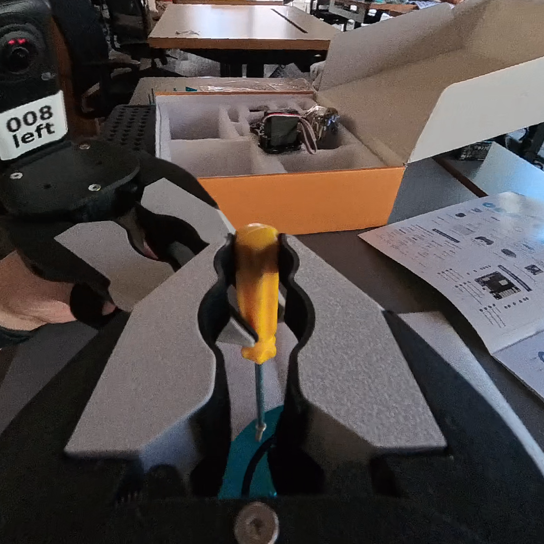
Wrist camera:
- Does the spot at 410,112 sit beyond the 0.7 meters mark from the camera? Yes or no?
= No
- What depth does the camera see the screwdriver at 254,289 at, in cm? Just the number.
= 14
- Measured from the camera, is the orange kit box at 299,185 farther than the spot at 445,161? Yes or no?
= No
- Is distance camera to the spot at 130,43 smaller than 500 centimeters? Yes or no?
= Yes
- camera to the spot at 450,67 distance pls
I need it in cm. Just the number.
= 64
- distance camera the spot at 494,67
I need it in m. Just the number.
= 0.60
